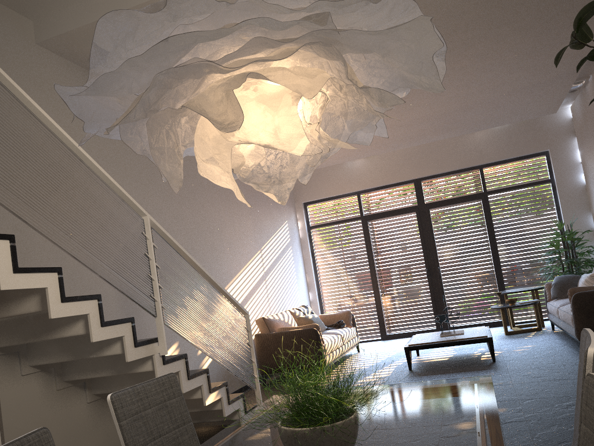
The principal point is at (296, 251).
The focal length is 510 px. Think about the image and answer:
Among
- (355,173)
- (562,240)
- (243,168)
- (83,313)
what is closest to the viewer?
(243,168)

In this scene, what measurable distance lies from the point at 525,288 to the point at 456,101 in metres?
3.42

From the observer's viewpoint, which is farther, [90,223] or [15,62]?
[15,62]

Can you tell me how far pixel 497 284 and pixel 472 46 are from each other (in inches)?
197

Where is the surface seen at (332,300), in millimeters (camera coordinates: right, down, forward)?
(697, 977, 10203)

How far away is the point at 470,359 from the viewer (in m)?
6.48

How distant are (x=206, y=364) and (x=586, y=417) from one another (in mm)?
5245

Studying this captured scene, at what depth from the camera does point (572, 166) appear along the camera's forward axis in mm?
8744

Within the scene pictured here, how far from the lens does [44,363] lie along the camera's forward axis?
11.7ft

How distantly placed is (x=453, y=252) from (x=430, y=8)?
573 centimetres

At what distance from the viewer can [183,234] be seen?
19.6 ft

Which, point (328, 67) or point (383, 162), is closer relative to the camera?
point (328, 67)

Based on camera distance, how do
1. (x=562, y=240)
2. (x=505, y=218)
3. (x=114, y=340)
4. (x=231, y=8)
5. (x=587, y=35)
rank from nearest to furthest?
(x=231, y=8), (x=114, y=340), (x=587, y=35), (x=562, y=240), (x=505, y=218)

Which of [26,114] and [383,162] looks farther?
[383,162]

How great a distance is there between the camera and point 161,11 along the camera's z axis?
1171 mm

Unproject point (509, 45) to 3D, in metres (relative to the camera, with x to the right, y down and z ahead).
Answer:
(2.28, -2.20, 5.50)

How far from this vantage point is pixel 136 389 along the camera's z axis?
6.84ft

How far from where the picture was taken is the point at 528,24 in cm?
507

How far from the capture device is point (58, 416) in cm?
383

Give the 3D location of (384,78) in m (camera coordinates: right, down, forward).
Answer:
(0.26, -0.52, 1.55)

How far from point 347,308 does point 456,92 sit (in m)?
4.77

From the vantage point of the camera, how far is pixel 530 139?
896cm

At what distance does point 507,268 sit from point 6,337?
8.16 metres
